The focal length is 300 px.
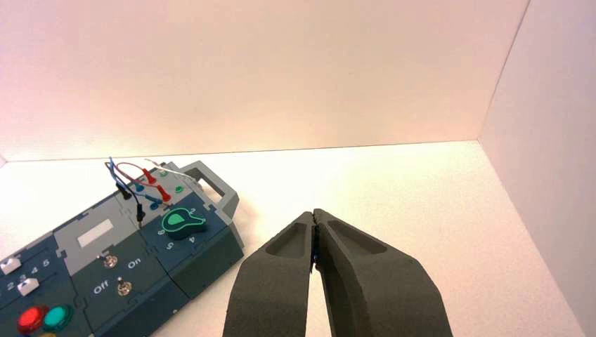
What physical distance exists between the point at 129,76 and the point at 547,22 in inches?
25.82

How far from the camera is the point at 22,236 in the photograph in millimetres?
571

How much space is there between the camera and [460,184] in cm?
53.1

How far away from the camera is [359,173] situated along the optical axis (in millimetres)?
580

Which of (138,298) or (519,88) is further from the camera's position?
(519,88)

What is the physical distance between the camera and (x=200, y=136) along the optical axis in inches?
25.18

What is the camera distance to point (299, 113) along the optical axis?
0.58 meters

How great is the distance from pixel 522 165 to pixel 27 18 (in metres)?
0.82

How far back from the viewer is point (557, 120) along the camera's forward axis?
14.85 inches

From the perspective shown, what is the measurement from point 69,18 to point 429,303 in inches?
25.09

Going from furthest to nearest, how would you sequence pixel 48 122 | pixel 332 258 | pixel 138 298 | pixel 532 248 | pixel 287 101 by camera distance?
1. pixel 48 122
2. pixel 287 101
3. pixel 532 248
4. pixel 138 298
5. pixel 332 258

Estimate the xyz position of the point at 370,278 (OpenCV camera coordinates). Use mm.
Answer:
(19, 28, 75)

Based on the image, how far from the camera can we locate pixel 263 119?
59.8 cm

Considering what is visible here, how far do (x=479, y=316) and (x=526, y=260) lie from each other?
0.385 ft

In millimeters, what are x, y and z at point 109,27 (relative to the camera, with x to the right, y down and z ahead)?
(-307, -230, 487)

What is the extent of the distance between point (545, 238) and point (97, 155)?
34.64 inches

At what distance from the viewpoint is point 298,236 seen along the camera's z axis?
0.10m

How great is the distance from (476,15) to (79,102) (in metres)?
0.73

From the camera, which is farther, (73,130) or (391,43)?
(73,130)

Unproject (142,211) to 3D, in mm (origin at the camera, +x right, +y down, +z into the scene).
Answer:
(-224, 65, 433)

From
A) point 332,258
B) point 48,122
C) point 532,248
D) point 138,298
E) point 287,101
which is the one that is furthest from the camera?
point 48,122

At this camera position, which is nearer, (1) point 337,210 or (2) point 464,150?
(1) point 337,210

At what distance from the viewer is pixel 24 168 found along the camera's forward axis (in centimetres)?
72.1
